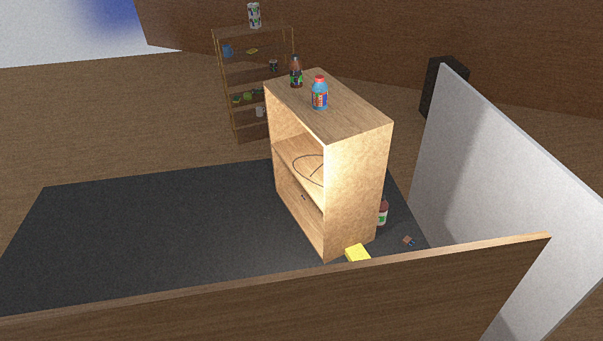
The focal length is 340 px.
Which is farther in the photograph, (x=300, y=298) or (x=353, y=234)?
(x=353, y=234)

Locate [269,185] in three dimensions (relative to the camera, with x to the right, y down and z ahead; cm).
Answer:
(-16.1, 7.8, 172.8)

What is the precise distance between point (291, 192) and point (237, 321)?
0.896 metres

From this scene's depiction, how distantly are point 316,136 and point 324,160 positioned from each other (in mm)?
76

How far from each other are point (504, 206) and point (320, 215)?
29.65 inches

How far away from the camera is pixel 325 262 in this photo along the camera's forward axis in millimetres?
1367

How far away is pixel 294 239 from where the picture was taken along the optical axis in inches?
57.72

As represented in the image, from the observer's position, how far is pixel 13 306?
1.280 metres

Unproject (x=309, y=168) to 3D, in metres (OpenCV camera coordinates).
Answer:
(0.033, -0.007, 1.354)

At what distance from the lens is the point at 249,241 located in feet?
4.821

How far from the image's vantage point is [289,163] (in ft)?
4.534

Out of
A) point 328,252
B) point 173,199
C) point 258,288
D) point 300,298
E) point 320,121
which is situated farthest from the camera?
point 173,199

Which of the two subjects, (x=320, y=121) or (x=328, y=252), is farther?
(x=328, y=252)

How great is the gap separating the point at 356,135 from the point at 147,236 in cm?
105.7

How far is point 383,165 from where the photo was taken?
3.835ft

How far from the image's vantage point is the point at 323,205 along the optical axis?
115.8cm

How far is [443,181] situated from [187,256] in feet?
4.370

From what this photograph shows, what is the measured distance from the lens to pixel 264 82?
1.300m

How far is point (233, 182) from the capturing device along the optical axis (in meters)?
1.755

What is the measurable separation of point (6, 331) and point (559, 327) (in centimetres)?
252.1

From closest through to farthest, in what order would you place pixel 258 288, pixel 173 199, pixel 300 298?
pixel 258 288 → pixel 300 298 → pixel 173 199

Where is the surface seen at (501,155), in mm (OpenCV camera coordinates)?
(788, -60, 1340)

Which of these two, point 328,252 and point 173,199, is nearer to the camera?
point 328,252
